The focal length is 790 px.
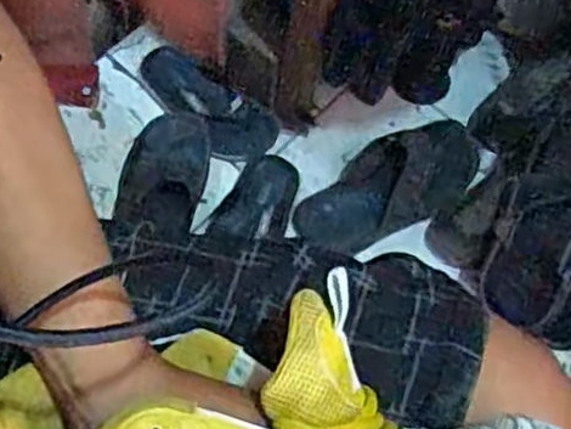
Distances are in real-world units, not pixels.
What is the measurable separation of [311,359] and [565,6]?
679 mm

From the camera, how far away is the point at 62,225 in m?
0.39

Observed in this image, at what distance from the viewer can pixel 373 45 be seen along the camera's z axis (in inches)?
37.57

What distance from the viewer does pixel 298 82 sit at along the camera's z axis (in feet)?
3.26

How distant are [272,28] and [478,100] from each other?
0.34 meters

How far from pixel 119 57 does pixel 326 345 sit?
771 millimetres

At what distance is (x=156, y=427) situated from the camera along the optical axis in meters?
0.34

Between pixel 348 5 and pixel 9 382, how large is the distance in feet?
2.10

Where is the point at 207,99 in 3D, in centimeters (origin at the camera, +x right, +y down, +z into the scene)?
(-10.1, -14.8, 99.4)

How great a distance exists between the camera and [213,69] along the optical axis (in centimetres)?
102.1

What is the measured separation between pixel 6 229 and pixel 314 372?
0.16 metres

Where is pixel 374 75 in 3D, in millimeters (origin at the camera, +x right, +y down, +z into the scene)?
(112, -177, 1001)

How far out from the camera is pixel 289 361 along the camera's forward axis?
0.35 m

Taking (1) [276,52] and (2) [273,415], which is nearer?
(2) [273,415]

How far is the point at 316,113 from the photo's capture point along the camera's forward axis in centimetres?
102.7

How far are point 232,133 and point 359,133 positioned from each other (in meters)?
0.17

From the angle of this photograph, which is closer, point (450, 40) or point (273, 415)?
point (273, 415)

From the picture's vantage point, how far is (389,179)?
1.01 m

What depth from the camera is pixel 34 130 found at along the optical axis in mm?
384

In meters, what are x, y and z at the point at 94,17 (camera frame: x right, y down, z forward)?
(-0.269, -0.276, 1.062)
